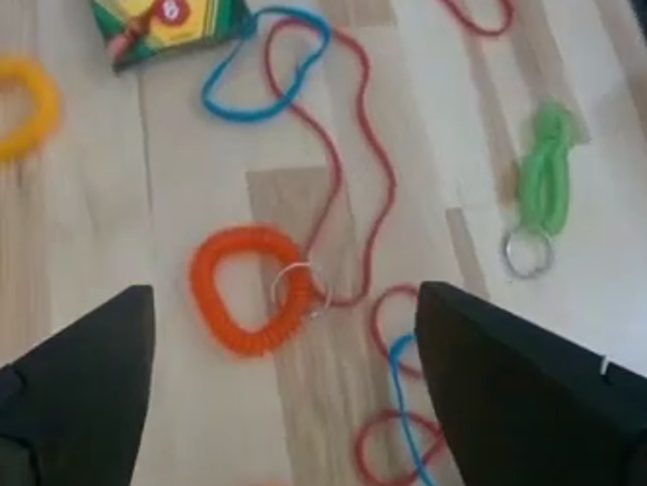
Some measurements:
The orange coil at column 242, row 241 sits 16.1 centimeters from the gripper's fingertips.
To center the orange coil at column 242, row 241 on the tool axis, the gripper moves 0.8 centimeters to the left and 5.3 centimeters down.
